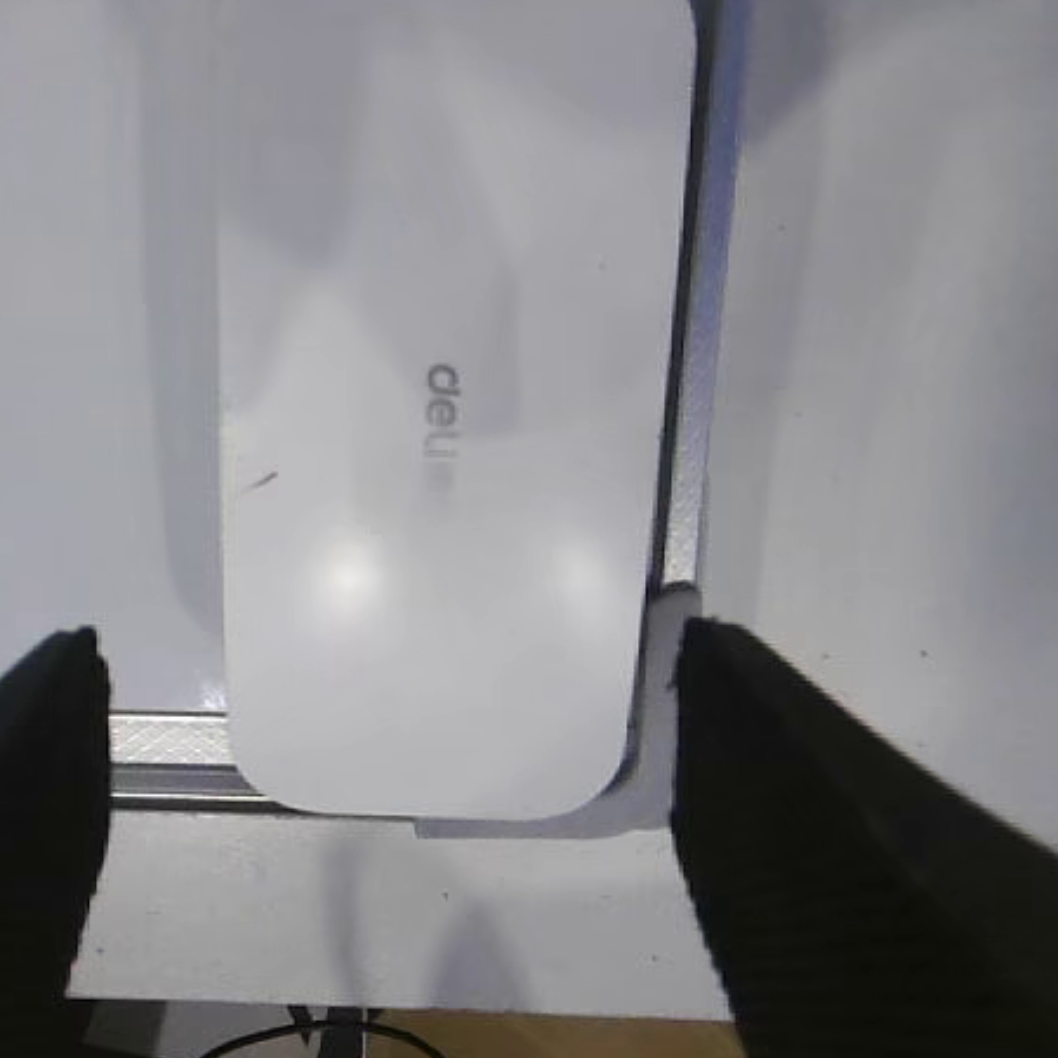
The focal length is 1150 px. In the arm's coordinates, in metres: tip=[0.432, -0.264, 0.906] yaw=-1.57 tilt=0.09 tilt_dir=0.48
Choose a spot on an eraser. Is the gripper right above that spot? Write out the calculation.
Eraser: at (448, 371)
Going straight down, the gripper lands at: (392, 524)
Error right in the picture ≈ 0.008 m
Error up in the picture ≈ 0.023 m
Picture right, in the arm's axes = (cos(yaw), sin(yaw)) = (cos(-1.57), sin(-1.57)) = (0.001, -1.000)
Picture up, in the arm's axes = (-sin(yaw), cos(yaw)) = (1.000, 0.001)
Move = error right × picture right + error up × picture up = 0.008 × (0.001, -1.000) + 0.023 × (1.000, 0.001) = (0.023, -0.008) m
Target = tip + move = (0.432, -0.264) + (0.023, -0.008) = (0.455, -0.272) m
Distance to move = √(0.023² + (-0.008)²) = 0.024 m
Lined up (within 0.02 m)? 0.024 ≥ 0.02, so no
